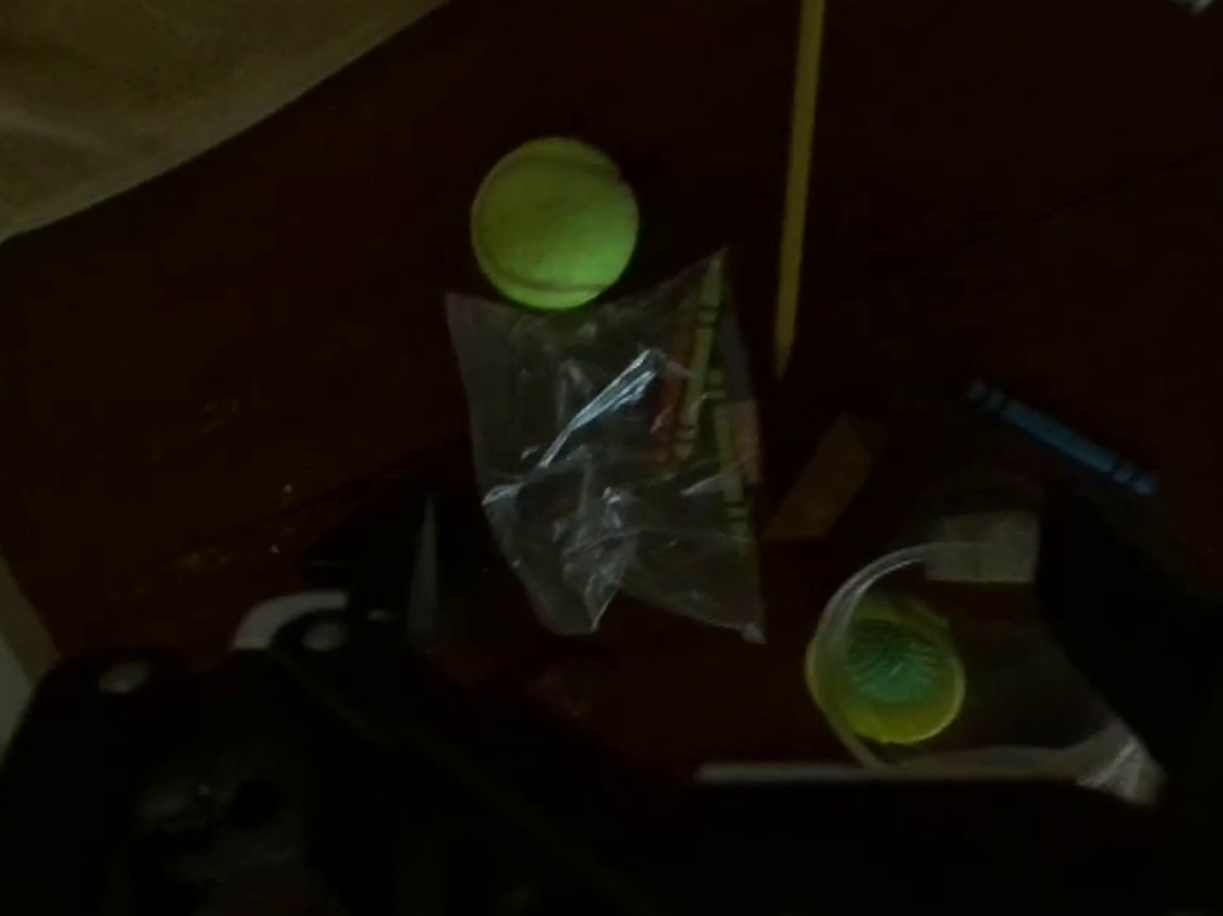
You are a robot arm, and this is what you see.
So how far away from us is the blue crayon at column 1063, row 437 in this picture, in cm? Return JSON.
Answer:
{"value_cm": 41.5}
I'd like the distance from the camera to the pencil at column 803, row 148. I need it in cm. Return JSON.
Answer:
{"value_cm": 42.0}
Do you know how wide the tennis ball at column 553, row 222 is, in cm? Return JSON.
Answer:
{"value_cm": 6.2}
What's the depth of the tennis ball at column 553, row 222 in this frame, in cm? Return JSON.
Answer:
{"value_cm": 40.4}
